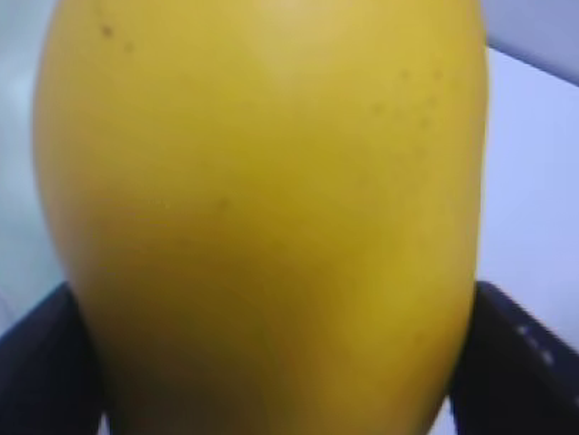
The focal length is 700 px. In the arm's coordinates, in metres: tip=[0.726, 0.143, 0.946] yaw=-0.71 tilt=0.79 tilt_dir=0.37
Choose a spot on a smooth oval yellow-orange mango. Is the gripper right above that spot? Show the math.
Smooth oval yellow-orange mango: at (263, 91)
Spot straight below the gripper: (274, 325)
Offset right in the picture ≈ -0.027 m
Offset up in the picture ≈ 0.020 m
Picture right, in the arm's axes = (cos(yaw), sin(yaw)) = (cos(-0.71), sin(-0.71)) = (0.758, -0.652)
Picture up, in the arm's axes = (-sin(yaw), cos(yaw)) = (0.652, 0.758)
Move = offset right × picture right + offset up × picture up = -0.027 × (0.758, -0.652) + 0.020 × (0.652, 0.758) = (-0.007, 0.033) m
Target = tip + move = (0.726, 0.143) + (-0.007, 0.033) = (0.719, 0.176) m
Distance to move = √((-0.007)² + 0.033²) = 0.034 m
Lined up (within 0.02 m)? 0.034 ≥ 0.02, so no
